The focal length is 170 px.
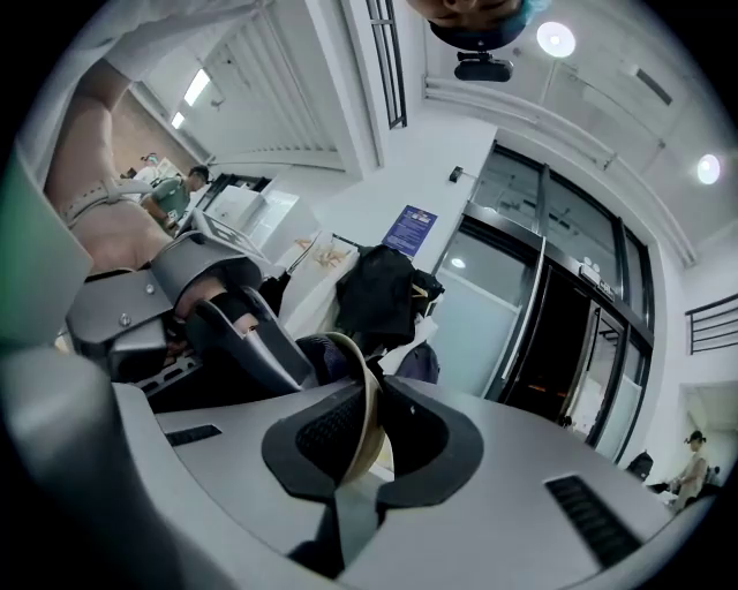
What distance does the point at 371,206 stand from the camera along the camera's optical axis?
1466mm

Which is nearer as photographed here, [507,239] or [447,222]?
[447,222]

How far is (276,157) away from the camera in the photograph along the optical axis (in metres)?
2.013

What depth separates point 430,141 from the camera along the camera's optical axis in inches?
64.60

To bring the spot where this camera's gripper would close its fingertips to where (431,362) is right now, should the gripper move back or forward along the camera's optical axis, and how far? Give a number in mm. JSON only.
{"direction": "forward", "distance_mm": 705}

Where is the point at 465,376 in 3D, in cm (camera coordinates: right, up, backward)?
(73.9, -67.7, -127.7)

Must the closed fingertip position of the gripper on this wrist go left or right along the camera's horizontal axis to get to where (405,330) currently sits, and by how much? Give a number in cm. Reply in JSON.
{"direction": "right", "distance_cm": 13.2}

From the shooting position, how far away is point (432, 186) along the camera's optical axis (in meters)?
1.430

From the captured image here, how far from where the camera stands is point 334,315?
99.4cm

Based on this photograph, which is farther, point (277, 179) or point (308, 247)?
point (277, 179)

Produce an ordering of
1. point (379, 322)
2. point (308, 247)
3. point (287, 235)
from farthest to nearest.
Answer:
1. point (287, 235)
2. point (308, 247)
3. point (379, 322)

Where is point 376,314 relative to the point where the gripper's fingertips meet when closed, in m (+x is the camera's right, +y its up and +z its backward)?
(0.008, -0.033, -0.665)

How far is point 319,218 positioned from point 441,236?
1.105 meters

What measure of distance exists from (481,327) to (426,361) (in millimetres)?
865

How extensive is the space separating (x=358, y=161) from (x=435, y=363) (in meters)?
1.813

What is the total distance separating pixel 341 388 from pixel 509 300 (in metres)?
1.857

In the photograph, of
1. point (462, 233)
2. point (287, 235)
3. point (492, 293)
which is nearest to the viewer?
point (287, 235)

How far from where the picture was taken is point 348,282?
34.76 inches

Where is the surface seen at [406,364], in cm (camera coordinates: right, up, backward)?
(14.0, -32.3, -76.5)

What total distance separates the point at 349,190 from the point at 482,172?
1.504 m

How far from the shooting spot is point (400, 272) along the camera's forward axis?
2.976ft

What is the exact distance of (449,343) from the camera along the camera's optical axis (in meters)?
1.372

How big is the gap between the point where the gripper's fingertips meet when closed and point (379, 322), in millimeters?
654

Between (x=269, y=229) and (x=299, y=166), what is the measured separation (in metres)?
1.454

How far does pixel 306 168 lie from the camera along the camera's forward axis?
186.7cm

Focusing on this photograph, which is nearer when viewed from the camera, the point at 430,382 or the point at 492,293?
the point at 430,382

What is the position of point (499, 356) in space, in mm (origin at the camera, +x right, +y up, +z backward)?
(1058, -530, -1262)
